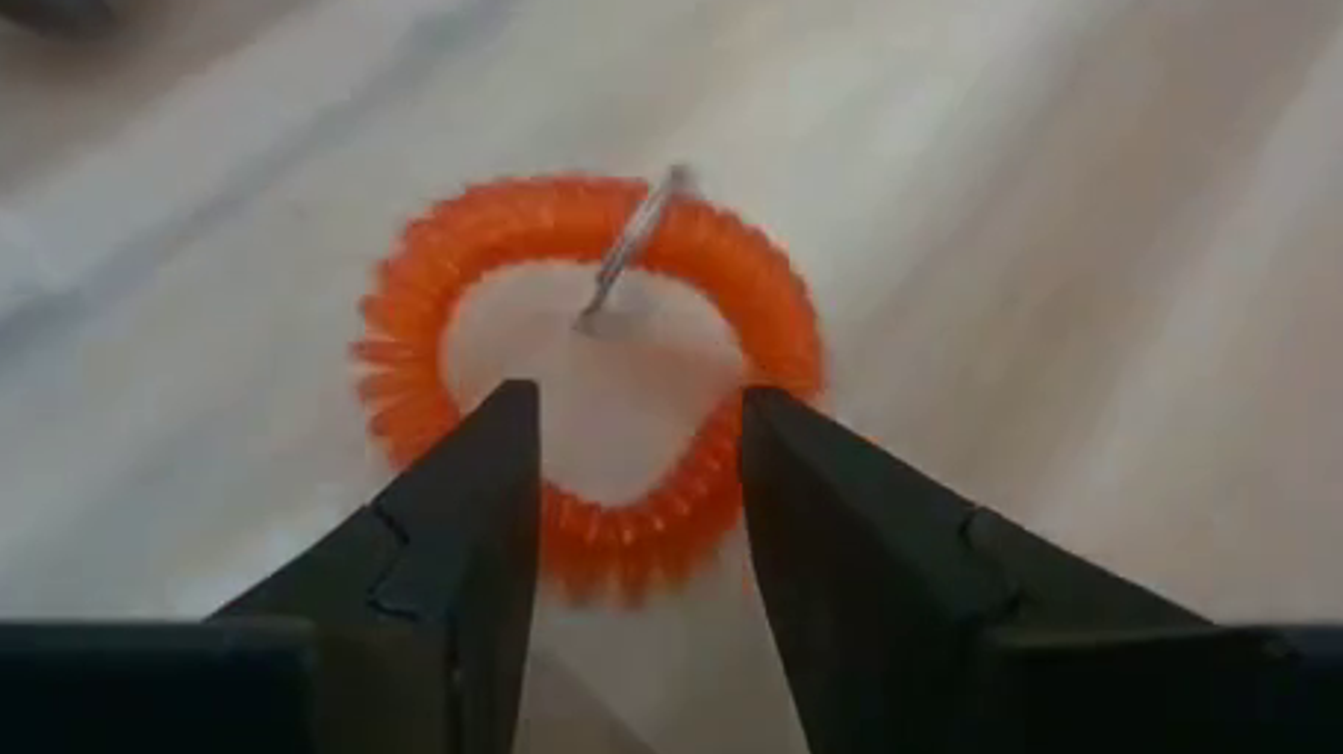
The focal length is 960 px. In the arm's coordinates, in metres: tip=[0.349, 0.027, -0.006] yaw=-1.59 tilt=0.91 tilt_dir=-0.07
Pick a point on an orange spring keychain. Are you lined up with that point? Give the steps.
Orange spring keychain: at (584, 366)
Going straight down, the gripper lands at: (644, 443)
Offset right in the picture ≈ -0.007 m
Offset up in the picture ≈ 0.009 m
Picture right, in the arm's axes = (cos(yaw), sin(yaw)) = (cos(-1.59), sin(-1.59)) = (-0.019, -1.000)
Picture up, in the arm's axes = (-sin(yaw), cos(yaw)) = (1.000, -0.019)
Move = offset right × picture right + offset up × picture up = -0.007 × (-0.019, -1.000) + 0.009 × (1.000, -0.019) = (0.009, 0.007) m
New position = tip + move = (0.349, 0.027) + (0.009, 0.007) = (0.358, 0.034) m
Distance to move = √(0.009² + 0.007²) = 0.011 m
Lined up (within 0.02 m)? 0.011 < 0.02, so yes
